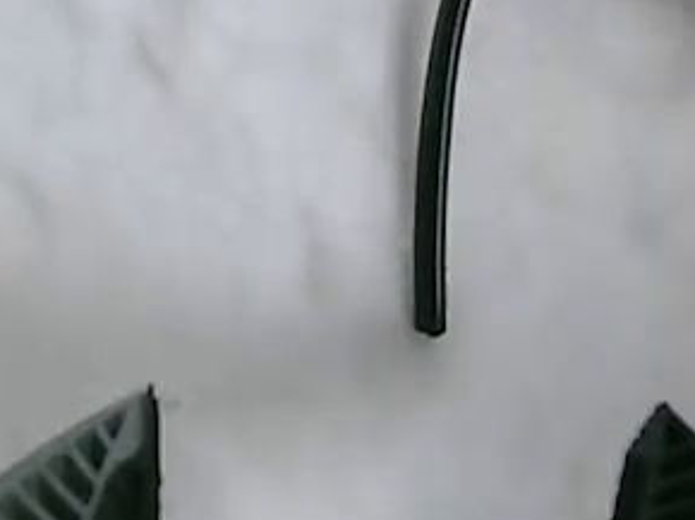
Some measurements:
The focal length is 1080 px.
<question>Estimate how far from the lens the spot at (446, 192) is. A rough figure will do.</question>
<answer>16cm.</answer>
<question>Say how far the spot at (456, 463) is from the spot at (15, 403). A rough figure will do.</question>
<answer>7cm.</answer>
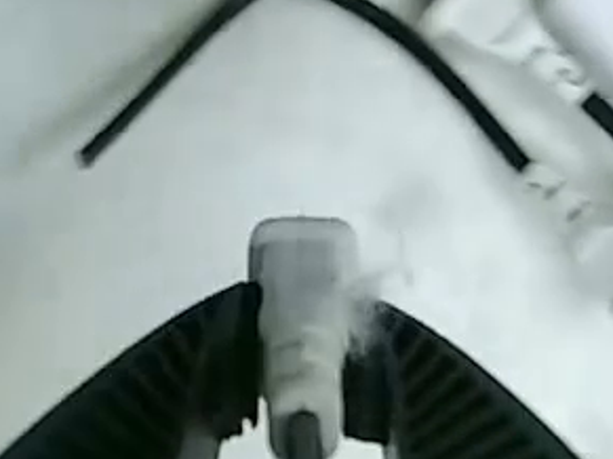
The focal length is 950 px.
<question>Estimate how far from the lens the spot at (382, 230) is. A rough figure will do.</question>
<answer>22cm.</answer>
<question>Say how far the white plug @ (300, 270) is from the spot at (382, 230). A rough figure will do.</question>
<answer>9cm.</answer>
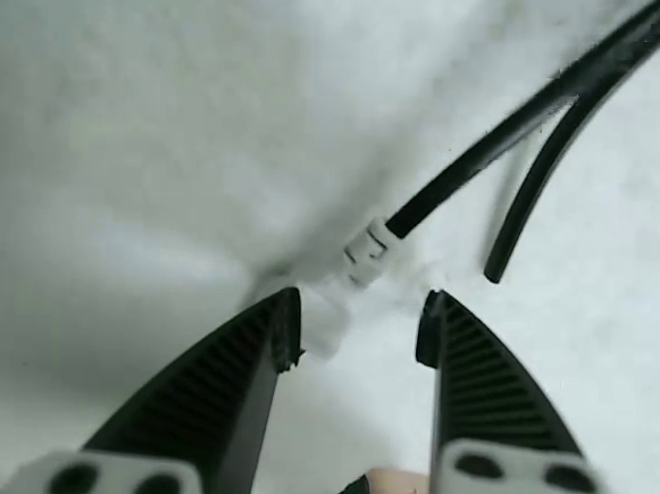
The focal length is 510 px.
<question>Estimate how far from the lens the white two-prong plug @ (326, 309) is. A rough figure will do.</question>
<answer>14cm.</answer>
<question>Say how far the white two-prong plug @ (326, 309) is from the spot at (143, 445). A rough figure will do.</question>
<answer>6cm.</answer>
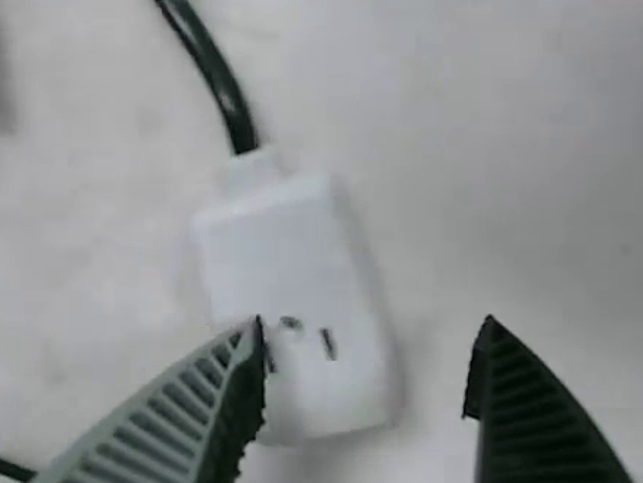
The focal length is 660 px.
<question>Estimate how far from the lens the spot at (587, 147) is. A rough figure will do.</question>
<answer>13cm.</answer>
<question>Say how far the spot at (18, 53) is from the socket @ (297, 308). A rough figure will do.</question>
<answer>8cm.</answer>
